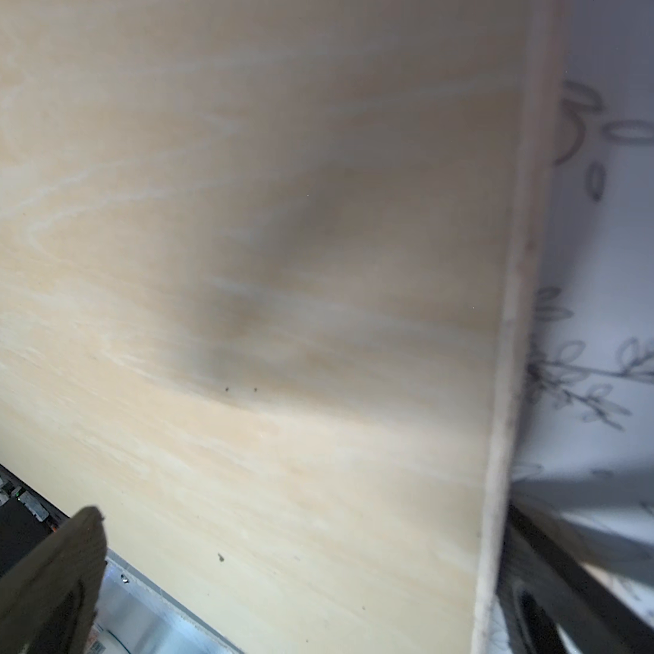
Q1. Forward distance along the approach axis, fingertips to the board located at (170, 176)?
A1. 1.9 cm

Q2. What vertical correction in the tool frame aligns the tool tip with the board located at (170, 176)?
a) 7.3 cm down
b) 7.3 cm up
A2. b

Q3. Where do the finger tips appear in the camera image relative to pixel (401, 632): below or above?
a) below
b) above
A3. b

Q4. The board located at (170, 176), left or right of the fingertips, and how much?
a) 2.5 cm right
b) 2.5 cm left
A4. b

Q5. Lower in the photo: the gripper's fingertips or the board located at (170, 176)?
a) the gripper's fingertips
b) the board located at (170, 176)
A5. a

